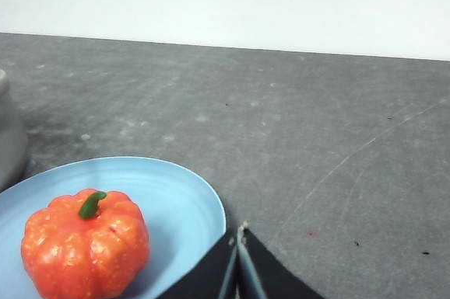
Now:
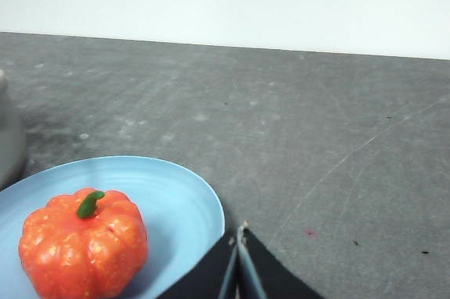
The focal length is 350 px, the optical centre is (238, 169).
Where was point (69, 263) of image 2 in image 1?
[71, 263]
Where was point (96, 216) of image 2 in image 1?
[98, 216]
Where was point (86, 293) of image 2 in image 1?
[88, 293]
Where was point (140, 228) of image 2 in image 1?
[142, 228]
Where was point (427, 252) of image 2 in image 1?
[428, 253]
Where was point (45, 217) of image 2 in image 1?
[47, 218]
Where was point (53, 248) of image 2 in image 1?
[55, 248]
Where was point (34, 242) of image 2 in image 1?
[36, 242]
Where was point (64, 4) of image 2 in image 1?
[65, 5]
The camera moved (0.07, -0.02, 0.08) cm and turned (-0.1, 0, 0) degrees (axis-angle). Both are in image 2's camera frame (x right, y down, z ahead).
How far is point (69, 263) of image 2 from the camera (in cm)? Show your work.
Same point in image 1: (71, 263)
Lens distortion: small
Without the rotation = (71, 263) rotated by (0.1, 0, 0) degrees = (71, 262)
Shift in x = 71 − 69 = 2 px, too small to triangulate
Depth by eye ≈ 20.2 cm
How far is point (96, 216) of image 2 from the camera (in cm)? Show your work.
Same point in image 1: (98, 216)
Lens distortion: small
Without the rotation = (98, 216) rotated by (0.1, 0, 0) degrees = (98, 215)
Shift in x = 98 − 96 = 2 px, too small to triangulate
Depth by eye ≈ 22.9 cm
